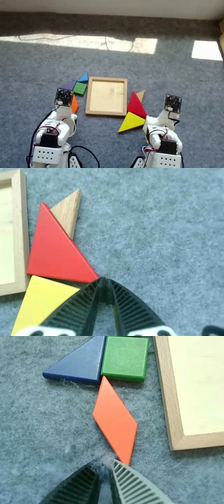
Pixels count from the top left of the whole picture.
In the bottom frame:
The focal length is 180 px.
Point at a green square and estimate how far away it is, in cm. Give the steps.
Location: (124, 358)
Edge pixels: (103, 356), (147, 360)
Size in pixels = sqrt((147 - 103)**2 + (360 - 356)**2) = 44 px
Real size ~ 3.4 cm
Distance from the camera = focal length * real size / size in pixels = 180 * 3.4 / 44 = 13.9 cm
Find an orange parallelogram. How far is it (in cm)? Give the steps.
Location: (115, 425)
Edge pixels: (101, 430), (129, 412)
Size in pixels = sqrt((129 - 101)**2 + (430 - 412)**2) = 33 px
Real size ~ 2.5 cm
Distance from the camera = focal length * real size / size in pixels = 180 * 2.5 / 33 = 13.6 cm
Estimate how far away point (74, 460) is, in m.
0.14
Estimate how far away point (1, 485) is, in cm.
13.8
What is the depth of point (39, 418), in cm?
14.5
